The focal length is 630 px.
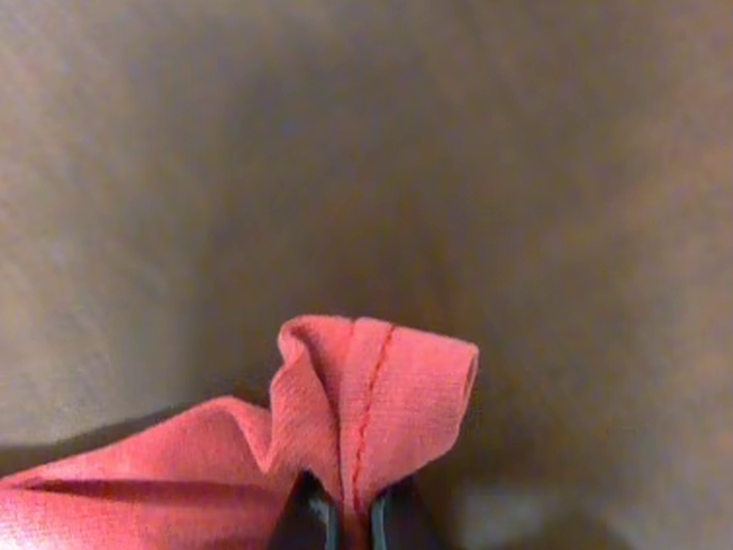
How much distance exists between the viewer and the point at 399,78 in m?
0.10

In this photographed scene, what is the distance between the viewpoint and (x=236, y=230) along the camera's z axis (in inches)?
3.91

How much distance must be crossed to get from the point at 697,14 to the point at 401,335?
2.59 inches

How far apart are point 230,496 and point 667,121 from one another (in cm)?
8.8

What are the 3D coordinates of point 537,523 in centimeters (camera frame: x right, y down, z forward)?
(2.6, 3.9, 9.7)

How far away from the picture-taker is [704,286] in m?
0.10

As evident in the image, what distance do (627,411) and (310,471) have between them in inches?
1.93

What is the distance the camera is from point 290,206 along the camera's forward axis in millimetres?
99

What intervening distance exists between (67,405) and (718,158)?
0.11 meters

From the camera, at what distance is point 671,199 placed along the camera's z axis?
9.6 centimetres

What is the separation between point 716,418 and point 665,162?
4.0 cm

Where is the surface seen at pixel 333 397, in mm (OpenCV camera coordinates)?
(-5, 19, 96)

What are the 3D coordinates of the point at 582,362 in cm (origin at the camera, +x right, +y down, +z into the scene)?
(3.3, 1.3, 9.7)

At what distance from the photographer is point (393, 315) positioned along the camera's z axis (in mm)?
98

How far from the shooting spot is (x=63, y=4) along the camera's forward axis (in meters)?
0.10

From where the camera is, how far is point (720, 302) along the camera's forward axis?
0.10 m

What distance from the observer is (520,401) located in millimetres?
97

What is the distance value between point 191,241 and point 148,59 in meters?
0.03
